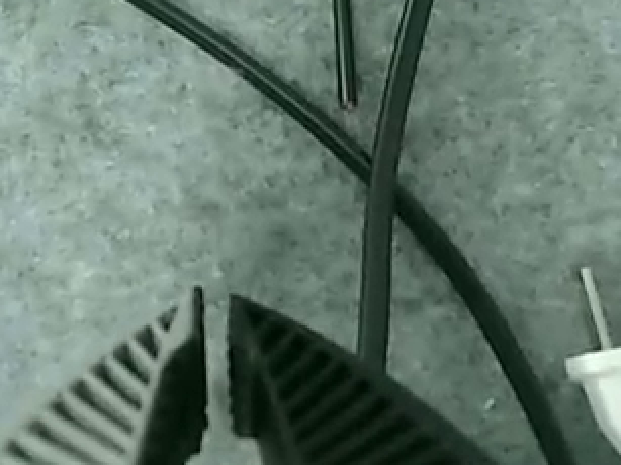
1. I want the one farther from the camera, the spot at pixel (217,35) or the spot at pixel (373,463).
spot at pixel (217,35)
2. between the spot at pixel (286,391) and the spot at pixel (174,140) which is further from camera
spot at pixel (174,140)
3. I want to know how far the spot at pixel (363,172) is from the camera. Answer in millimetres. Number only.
160
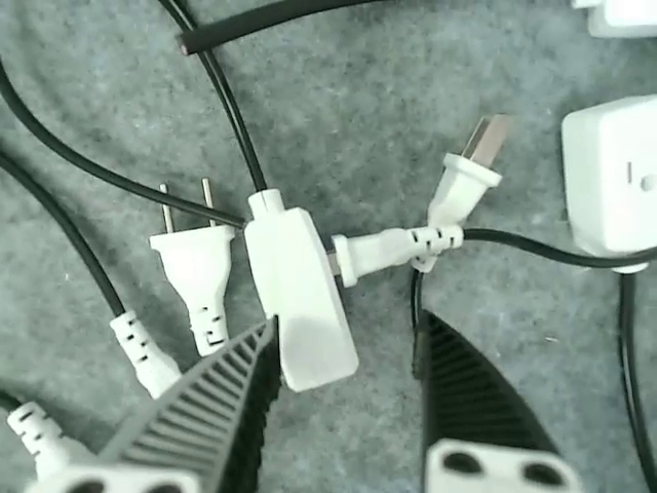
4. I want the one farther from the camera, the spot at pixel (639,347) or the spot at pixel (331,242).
spot at pixel (639,347)
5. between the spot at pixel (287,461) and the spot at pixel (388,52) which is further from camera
spot at pixel (287,461)
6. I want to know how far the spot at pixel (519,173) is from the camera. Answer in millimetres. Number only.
155
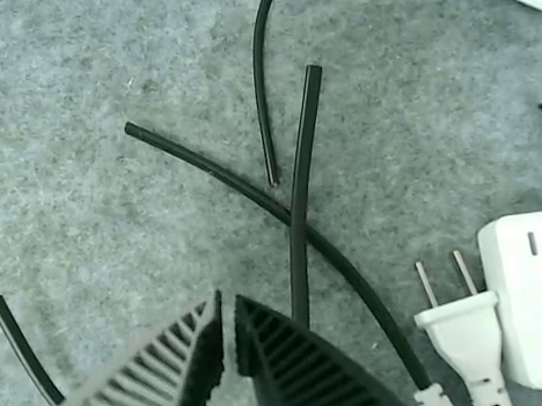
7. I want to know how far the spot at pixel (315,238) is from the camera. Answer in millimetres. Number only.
158
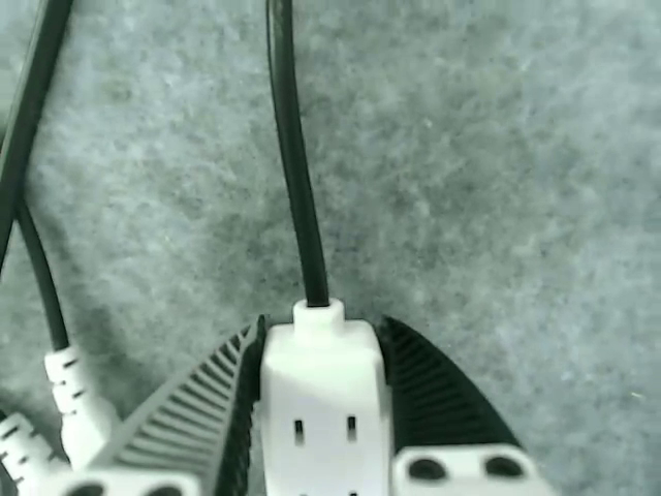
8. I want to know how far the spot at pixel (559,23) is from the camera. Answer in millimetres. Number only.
96
